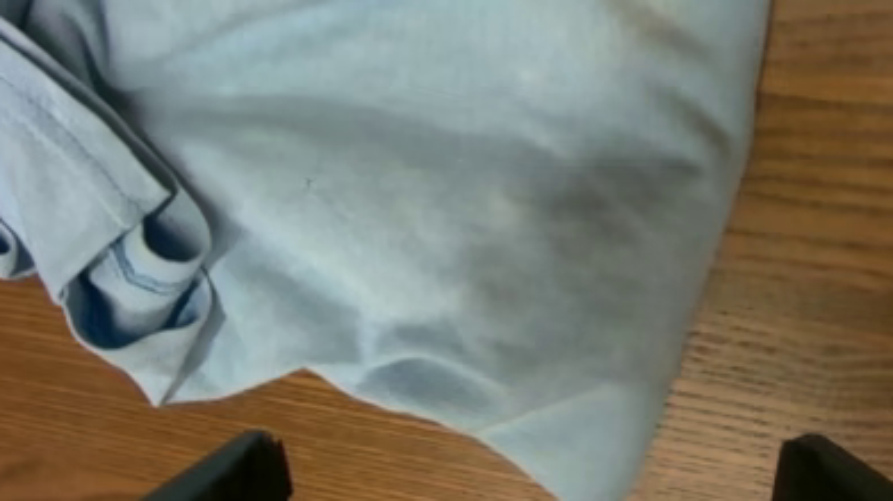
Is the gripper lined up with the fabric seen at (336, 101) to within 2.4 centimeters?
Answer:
no
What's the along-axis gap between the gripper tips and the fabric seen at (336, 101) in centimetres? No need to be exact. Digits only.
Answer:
13
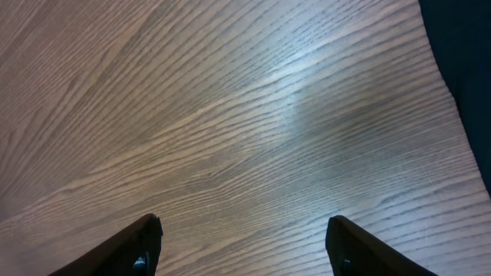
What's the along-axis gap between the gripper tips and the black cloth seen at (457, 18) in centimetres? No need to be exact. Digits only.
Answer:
14
